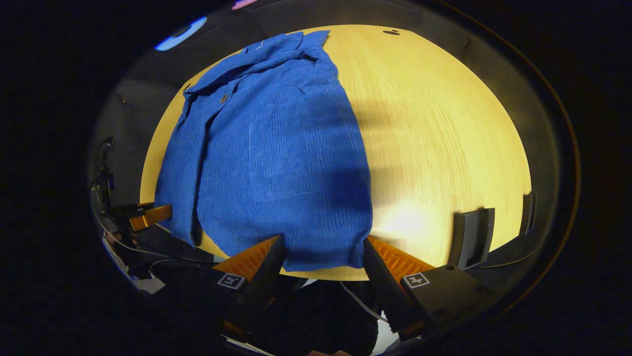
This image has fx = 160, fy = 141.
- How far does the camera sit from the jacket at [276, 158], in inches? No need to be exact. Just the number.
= 6
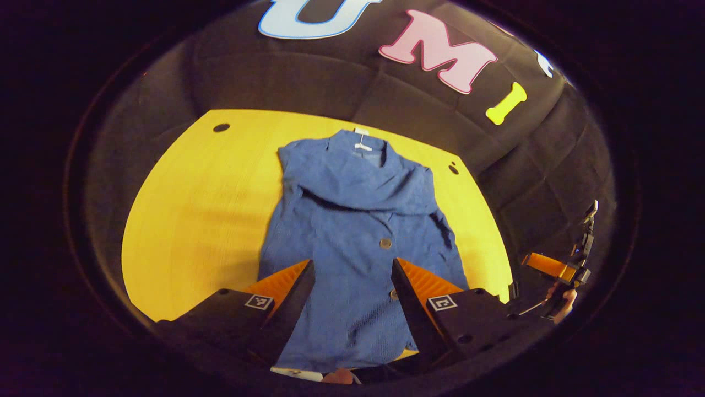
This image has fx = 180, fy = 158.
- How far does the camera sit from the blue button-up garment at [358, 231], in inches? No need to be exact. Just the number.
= 12
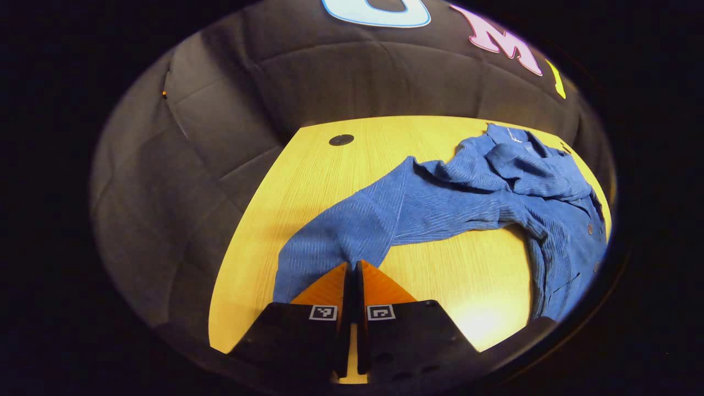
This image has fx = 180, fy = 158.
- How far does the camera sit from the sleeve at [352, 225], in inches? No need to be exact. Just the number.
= 7
